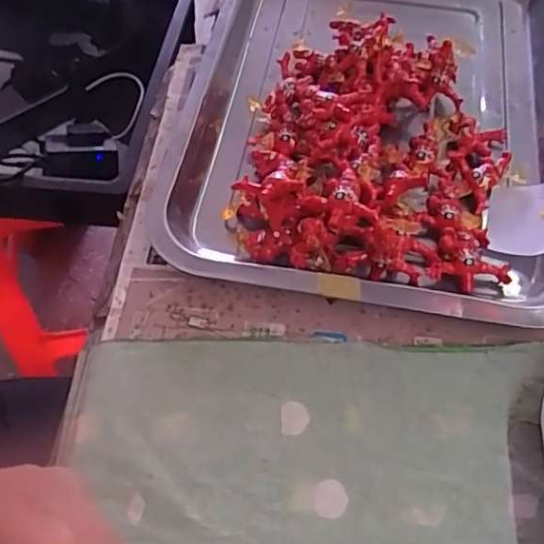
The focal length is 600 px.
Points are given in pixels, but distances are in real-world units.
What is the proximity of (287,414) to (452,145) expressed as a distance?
21.1 centimetres

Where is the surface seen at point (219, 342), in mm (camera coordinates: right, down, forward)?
(-29, 39, 335)

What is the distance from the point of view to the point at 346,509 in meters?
0.29

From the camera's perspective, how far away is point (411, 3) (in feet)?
1.59

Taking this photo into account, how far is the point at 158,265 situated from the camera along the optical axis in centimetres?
36.2

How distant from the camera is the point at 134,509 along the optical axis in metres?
0.29

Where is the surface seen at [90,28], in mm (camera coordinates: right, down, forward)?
(-258, -349, 851)

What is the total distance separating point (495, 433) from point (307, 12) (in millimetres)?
350

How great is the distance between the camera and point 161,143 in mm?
414

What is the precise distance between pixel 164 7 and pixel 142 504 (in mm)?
708

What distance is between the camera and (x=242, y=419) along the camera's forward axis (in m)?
0.31

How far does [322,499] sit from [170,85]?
310 millimetres

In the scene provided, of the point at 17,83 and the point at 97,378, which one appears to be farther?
the point at 17,83

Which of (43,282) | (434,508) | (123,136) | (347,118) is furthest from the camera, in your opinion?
(43,282)

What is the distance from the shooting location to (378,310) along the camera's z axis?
1.136 feet

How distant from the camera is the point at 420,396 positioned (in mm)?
320

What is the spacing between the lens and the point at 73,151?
68.8cm

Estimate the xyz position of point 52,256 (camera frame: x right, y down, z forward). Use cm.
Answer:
(-45.2, -3.3, 125.2)

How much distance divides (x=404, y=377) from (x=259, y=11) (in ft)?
1.04

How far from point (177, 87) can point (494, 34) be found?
25.7 cm

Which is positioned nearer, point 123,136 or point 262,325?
point 262,325

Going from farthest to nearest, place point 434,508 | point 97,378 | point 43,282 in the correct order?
point 43,282, point 97,378, point 434,508
